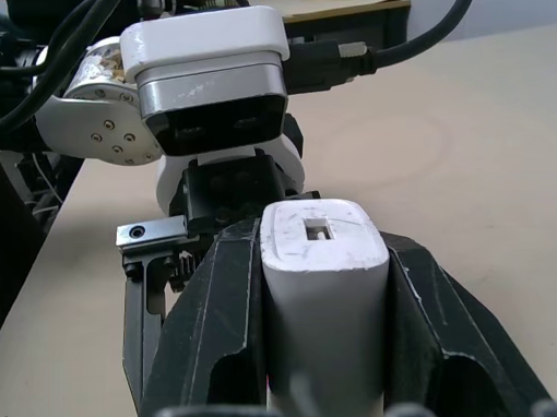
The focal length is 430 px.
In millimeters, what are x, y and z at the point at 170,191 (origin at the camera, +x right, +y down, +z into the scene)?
(-46, -7, 182)

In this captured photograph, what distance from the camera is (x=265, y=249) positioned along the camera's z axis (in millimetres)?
75

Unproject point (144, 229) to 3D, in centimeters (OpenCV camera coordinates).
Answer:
(-4.8, 0.8, 15.6)

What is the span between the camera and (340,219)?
8.3 cm

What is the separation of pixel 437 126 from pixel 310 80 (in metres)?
0.26

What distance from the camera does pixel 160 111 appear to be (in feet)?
0.37

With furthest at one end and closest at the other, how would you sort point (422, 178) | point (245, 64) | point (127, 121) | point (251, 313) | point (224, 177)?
point (422, 178)
point (127, 121)
point (224, 177)
point (245, 64)
point (251, 313)

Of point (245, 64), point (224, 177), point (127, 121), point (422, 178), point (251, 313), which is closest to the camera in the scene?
point (251, 313)

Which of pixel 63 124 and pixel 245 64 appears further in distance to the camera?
pixel 63 124

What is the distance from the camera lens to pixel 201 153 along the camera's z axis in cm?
15.6

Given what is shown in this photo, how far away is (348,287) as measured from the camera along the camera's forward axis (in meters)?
0.07

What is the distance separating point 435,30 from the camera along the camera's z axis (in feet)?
0.51

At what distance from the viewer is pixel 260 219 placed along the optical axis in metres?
0.09

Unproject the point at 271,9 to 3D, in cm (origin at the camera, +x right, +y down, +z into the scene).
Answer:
(-0.2, -5.5, 11.7)

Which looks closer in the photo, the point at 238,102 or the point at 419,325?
the point at 419,325

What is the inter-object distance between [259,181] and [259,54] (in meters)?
0.05

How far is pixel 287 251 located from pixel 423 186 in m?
0.23

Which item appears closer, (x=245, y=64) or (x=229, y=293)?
(x=229, y=293)

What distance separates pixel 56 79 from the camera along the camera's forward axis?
139 mm

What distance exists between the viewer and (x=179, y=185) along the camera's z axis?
177 millimetres

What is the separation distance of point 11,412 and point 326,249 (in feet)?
0.55

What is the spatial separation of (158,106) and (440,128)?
308 mm

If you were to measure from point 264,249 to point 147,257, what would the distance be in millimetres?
89
